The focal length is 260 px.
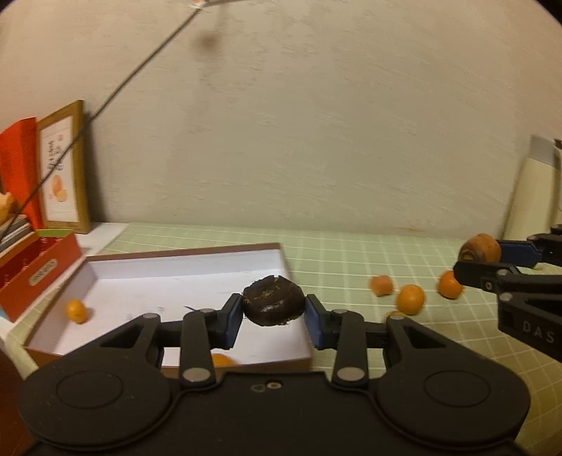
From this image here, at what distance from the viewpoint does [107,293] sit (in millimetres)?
340

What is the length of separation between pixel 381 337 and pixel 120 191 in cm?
67.5

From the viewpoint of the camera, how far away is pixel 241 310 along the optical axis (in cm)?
14.2

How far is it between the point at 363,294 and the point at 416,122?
341 mm

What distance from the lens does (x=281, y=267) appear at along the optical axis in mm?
380

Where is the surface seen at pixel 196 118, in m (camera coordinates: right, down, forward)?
(-0.165, -0.244, 0.477)

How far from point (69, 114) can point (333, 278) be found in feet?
2.366

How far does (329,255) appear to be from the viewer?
0.435 metres

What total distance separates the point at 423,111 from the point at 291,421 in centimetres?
53.0

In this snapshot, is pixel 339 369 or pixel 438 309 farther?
pixel 438 309

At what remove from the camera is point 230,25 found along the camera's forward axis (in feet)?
1.241

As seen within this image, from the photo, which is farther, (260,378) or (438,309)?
(438,309)

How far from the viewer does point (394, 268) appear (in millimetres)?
395

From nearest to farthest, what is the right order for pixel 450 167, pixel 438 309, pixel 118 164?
pixel 438 309 < pixel 450 167 < pixel 118 164

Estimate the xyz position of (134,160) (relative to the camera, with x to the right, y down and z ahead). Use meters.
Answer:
(-0.339, -0.183, 0.536)

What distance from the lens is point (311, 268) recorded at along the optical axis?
40.6cm

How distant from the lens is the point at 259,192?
0.530 m

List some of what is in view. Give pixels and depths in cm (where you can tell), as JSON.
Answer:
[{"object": "round orange", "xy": [410, 299], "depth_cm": 28.9}, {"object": "cream jug", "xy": [530, 196]}, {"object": "dark brown fruit", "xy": [273, 301], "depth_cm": 14.5}, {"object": "red box", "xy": [39, 270]}, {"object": "small orange fruit", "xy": [76, 311], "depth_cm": 26.6}, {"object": "shallow box", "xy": [183, 277], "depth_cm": 38.2}]
